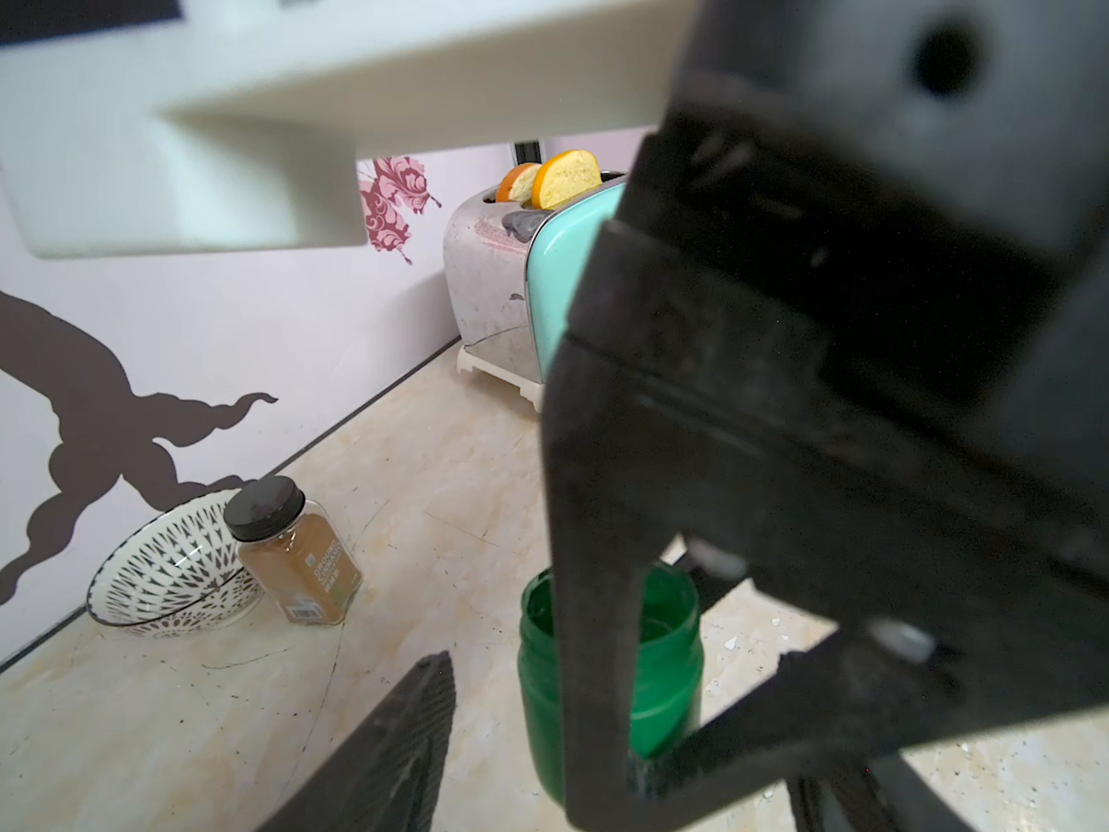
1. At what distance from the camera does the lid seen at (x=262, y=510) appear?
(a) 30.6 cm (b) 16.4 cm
a
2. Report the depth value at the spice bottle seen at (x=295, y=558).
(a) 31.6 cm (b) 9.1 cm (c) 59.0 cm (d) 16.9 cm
a
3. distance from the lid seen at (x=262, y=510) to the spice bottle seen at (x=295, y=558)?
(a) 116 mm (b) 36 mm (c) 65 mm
b
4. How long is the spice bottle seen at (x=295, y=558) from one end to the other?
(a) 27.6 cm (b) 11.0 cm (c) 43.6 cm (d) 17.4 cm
b
